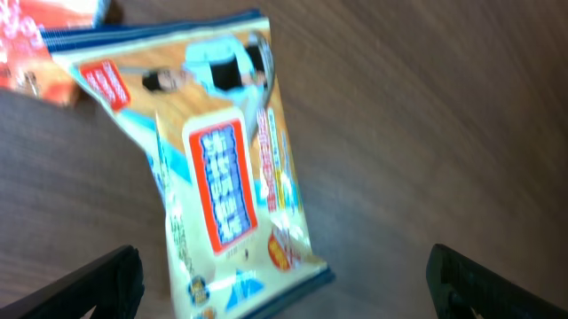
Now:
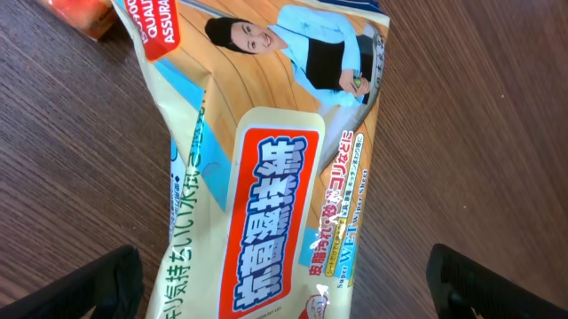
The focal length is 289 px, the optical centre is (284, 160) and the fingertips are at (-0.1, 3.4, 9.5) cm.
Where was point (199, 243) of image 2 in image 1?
[183, 208]
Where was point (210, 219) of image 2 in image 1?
[185, 192]
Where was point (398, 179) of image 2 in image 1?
[316, 128]
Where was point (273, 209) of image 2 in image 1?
[225, 175]
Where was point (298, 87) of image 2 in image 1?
[213, 97]
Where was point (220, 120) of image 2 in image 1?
[170, 134]
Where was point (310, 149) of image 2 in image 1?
[237, 130]
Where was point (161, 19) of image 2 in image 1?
[115, 88]
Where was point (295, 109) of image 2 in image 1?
[216, 111]
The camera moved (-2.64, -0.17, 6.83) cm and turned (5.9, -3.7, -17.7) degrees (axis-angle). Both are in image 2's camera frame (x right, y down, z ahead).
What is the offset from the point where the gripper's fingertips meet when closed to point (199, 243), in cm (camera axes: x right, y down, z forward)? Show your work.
Same point in image 1: (183, 208)
Lens distortion: small
With the camera's turn undone = (183, 208) rotated by (-5.9, 3.7, 17.7) degrees = (188, 207)
Parallax in y = 207 - 243 = -36 px
Pixels from centre = 207 - 160 = 47 px
Depth = (focal length * move down - pixels from centre * move ahead) / parallax = (289 * (-0.17) - 47 * 6.83) / (-36) = (-49.13 - 321.01) / (-36) = -370.14 / (-36) = 10.3 cm
Right of the camera = (x - centre x) * depth / focal length = (199 - 284) * 10.3 / 289 = -3.0 cm
Down from the camera = (y - centre y) * depth / focal length = (243 - 160) * 10.3 / 289 = 3.0 cm
Offset = (right, down, depth) - fingertips = (-3.0, 3.0, 10.3) - (-0.1, 3.4, 9.5) = (-2.9, -0.4, 0.8) cm
Between the fingers? maybe
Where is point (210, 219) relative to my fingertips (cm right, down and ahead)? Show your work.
Same point in image 1: (185, 192)
Lens distortion: small
With the camera's turn undone = (185, 192) rotated by (-5.9, 3.7, 17.7) degrees = (195, 192)
Parallax in y = 192 - 219 = -27 px
Pixels from centre = 192 - 160 = 32 px
Depth = (focal length * move down - pixels from centre * move ahead) / parallax = (289 * (-0.17) - 32 * 6.83) / (-27) = (-49.13 - 218.56) / (-27) = -267.69 / (-27) = 9.9 cm
Right of the camera = (x - centre x) * depth / focal length = (210 - 284) * 9.9 / 289 = -2.5 cm
Down from the camera = (y - centre y) * depth / focal length = (219 - 160) * 9.9 / 289 = 2.0 cm
Offset = (right, down, depth) - fingertips = (-2.5, 2.0, 9.9) - (-0.1, 3.4, 9.5) = (-2.4, -1.4, 0.4) cm
Between the fingers? maybe
